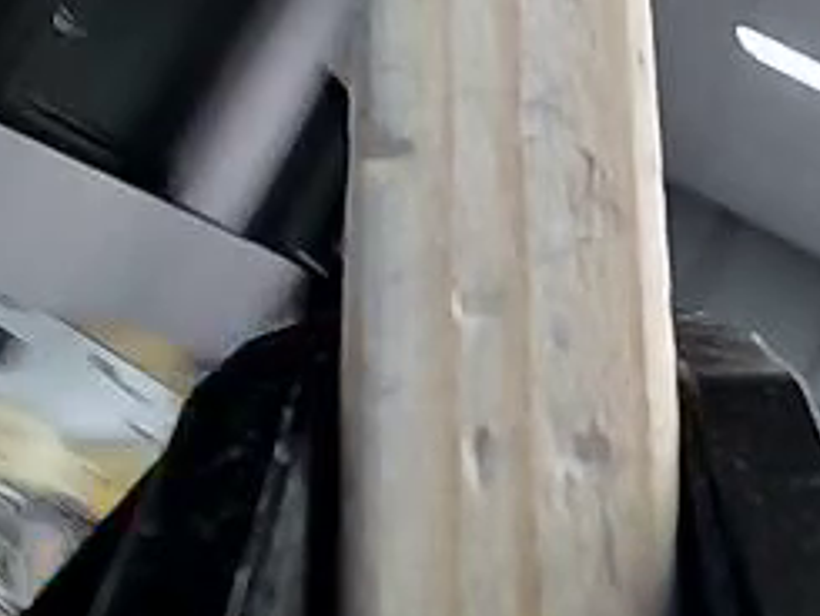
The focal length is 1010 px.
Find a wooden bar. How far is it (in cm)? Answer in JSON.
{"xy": [510, 390], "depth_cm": 6.8}
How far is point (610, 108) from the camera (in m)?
0.075
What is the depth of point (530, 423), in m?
0.067
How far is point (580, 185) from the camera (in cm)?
7.2
